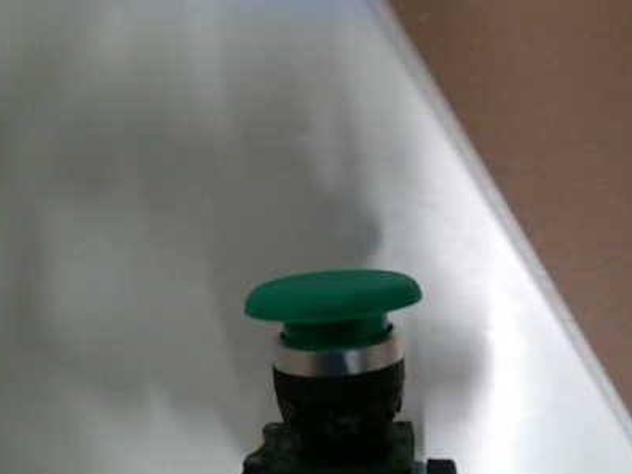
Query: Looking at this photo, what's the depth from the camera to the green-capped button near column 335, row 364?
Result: 5.1 inches or so.
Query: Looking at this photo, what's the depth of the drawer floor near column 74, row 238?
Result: 7.2 inches or so.
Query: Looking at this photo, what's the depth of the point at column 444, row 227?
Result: 7.0 inches or so.
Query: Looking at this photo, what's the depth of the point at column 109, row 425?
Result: 7.4 inches or so.
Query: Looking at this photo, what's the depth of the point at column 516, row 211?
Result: 7.1 inches or so.
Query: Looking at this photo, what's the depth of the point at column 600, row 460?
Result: 7.3 inches or so.
